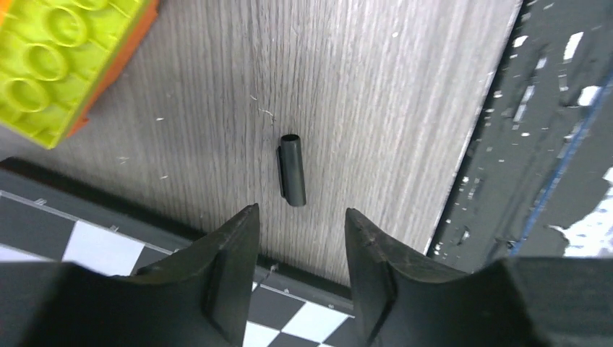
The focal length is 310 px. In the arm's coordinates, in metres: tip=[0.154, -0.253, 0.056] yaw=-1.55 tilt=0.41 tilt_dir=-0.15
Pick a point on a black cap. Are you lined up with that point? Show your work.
Black cap: pixel (292, 172)
Spot straight below the gripper: (298, 184)
Offset right in the image: about -0.003 m
Offset up in the image: about 0.007 m
Image right, in the arm's axes = (cos(yaw), sin(yaw)) = (cos(-1.55), sin(-1.55)) = (0.021, -1.000)
Image up, in the arm's axes = (-sin(yaw), cos(yaw)) = (1.000, 0.021)
Move = offset right * image right + offset up * image up = -0.003 * (0.021, -1.000) + 0.007 * (1.000, 0.021) = (0.007, 0.003) m
Target = tip + move = (0.154, -0.253) + (0.007, 0.003) = (0.161, -0.250) m
Distance to move = sqrt(0.007^2 + 0.003^2) = 0.008 m
Lined up (within 0.02 m)? 0.008 < 0.02, so yes
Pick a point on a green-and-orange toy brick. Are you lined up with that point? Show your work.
Green-and-orange toy brick: pixel (58, 58)
Spot straight below the gripper: (298, 184)
Offset right in the image: about -0.088 m
Offset up in the image: about 0.071 m
Image right, in the arm's axes = (cos(yaw), sin(yaw)) = (cos(-1.55), sin(-1.55)) = (0.021, -1.000)
Image up, in the arm's axes = (-sin(yaw), cos(yaw)) = (1.000, 0.021)
Move = offset right * image right + offset up * image up = -0.088 * (0.021, -1.000) + 0.071 * (1.000, 0.021) = (0.069, 0.089) m
Target = tip + move = (0.154, -0.253) + (0.069, 0.089) = (0.223, -0.164) m
Distance to move = sqrt(0.069^2 + 0.089^2) = 0.113 m
Lined up (within 0.02 m)? 0.113 >= 0.02, so no
